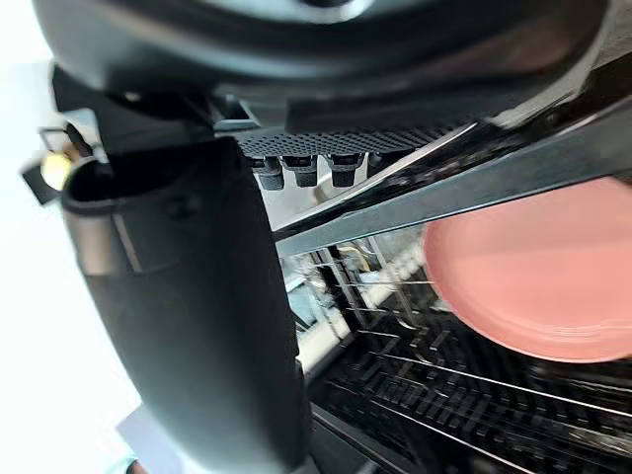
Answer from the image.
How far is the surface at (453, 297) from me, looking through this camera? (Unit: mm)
~331mm
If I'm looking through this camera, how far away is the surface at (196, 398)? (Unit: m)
~0.061m
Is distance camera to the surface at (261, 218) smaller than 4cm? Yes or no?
no
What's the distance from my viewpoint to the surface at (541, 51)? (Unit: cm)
~4.4cm
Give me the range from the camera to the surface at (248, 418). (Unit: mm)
~66mm
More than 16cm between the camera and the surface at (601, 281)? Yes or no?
yes
